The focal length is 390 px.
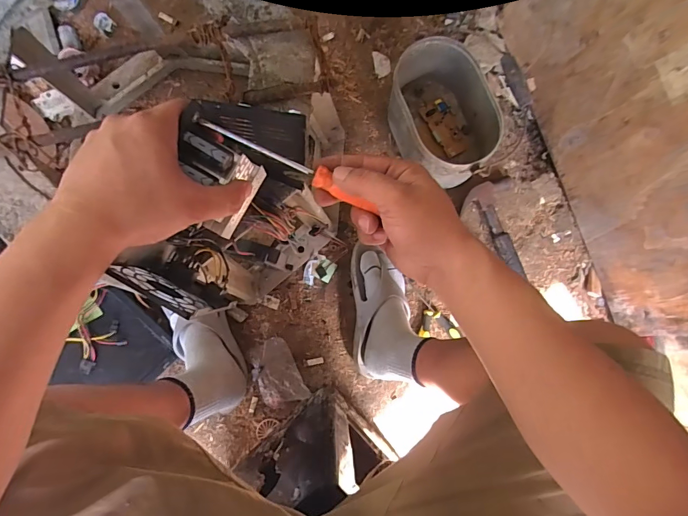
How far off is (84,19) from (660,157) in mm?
1113

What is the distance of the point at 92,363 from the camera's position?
68.1cm

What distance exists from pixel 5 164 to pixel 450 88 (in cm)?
73.5

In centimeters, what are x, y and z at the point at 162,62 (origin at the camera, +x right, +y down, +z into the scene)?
(-34.3, -37.1, 75.3)

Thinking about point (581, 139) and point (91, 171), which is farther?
point (581, 139)

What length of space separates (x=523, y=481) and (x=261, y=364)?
0.540 metres

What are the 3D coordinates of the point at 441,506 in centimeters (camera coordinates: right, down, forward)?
(8.8, 22.2, 34.6)

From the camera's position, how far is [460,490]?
13.43 inches

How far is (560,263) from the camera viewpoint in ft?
2.596

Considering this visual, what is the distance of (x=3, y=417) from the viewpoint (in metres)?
0.208

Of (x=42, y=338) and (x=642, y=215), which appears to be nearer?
(x=42, y=338)

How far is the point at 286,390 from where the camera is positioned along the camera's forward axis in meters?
0.758

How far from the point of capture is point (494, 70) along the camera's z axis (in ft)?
2.742

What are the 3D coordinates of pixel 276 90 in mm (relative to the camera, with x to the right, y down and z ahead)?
(-74, -186, 435)

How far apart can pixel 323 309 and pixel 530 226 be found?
458 mm

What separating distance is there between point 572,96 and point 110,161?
82.8 centimetres

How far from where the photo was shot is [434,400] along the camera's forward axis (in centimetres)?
73.1

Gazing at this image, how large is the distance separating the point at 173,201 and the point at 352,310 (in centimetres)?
54.2

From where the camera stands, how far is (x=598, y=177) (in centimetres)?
75.2

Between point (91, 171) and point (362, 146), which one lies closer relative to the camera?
point (91, 171)

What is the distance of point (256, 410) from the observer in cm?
76.2

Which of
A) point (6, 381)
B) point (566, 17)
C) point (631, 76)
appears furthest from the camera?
point (566, 17)

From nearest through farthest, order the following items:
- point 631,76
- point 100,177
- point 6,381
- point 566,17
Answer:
point 6,381 → point 100,177 → point 631,76 → point 566,17
